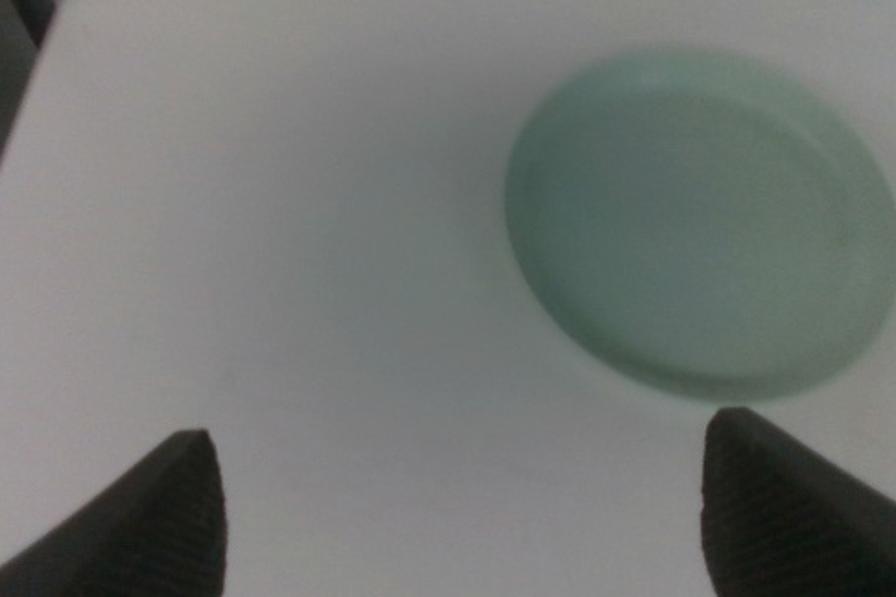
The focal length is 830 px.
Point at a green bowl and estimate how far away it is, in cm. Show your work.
Pixel: (703, 220)
Opposite edges: (527, 121), (881, 327)
Apparent size = √((881 - 527)² + (327 - 121)²) = 410 px
Actual size ≈ 18.7 cm
Depth = focal length · actual size / apparent size = 830 · 18.7 / 410 = 37.9 cm
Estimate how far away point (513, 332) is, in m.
0.37
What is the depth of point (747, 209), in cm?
40.1
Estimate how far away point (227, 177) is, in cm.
39.4
